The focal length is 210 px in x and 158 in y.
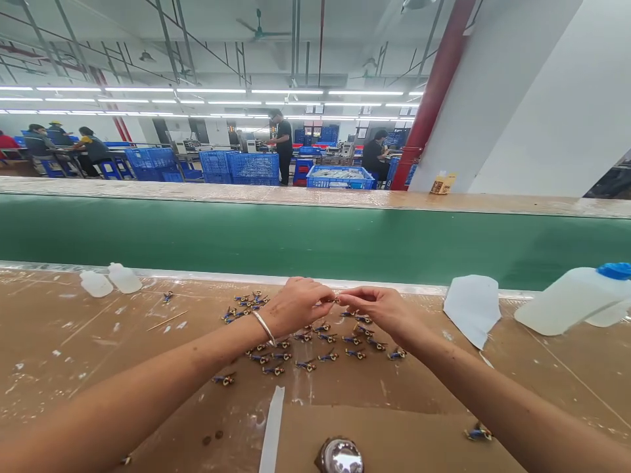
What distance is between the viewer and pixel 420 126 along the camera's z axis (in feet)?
4.597

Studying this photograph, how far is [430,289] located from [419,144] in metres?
1.569

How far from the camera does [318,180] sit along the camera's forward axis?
128.5 centimetres

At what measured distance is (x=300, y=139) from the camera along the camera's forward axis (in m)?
5.825

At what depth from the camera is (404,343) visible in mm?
258

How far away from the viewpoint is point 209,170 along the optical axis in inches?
100.95

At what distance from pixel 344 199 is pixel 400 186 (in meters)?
0.971

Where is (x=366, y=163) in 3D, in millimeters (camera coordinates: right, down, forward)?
(691, -1330, 2844)

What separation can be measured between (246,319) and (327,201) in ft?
2.753

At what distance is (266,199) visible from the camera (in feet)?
3.280

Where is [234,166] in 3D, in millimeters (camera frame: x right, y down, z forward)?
(-987, -1137, 2396)

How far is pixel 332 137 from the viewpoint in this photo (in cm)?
569.9

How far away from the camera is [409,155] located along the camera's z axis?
5.212 feet

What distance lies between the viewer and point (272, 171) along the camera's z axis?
238.6 centimetres

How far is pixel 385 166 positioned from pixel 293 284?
308.8 cm

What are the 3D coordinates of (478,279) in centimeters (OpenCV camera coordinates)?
(32.5, 11.4, 44.8)
